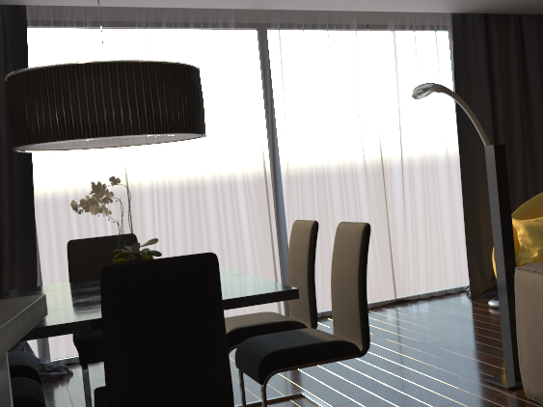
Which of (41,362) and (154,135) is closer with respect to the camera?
(154,135)

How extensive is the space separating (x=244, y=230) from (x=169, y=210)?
620mm

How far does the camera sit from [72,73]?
3.52 m

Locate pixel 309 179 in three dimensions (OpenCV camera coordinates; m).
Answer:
(0.32, -0.20, 7.17)

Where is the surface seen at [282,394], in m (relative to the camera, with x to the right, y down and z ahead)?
(0.06, 1.06, 4.78)

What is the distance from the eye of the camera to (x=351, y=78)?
24.0 feet

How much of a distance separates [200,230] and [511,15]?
3406mm

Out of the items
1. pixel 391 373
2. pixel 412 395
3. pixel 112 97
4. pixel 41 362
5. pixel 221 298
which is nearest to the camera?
pixel 221 298

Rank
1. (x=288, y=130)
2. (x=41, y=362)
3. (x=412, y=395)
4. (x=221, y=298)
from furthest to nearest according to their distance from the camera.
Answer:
(x=288, y=130) > (x=41, y=362) > (x=412, y=395) > (x=221, y=298)

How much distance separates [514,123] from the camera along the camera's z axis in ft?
24.8

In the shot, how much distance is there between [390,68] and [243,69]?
1354 millimetres

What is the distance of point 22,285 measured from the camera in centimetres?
629

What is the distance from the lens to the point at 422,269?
7590 mm

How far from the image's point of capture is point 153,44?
6734 millimetres

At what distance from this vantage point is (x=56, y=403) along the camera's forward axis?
5.31m

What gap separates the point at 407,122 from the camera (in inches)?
297

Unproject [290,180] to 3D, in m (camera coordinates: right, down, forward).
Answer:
(0.17, -0.19, 7.18)

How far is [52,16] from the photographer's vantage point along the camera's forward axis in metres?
6.52

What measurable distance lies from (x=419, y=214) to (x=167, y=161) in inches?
90.3

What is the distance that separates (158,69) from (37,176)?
3.11 metres

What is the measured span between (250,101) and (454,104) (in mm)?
2009

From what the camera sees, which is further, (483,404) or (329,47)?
(329,47)

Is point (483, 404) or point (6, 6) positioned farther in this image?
point (6, 6)
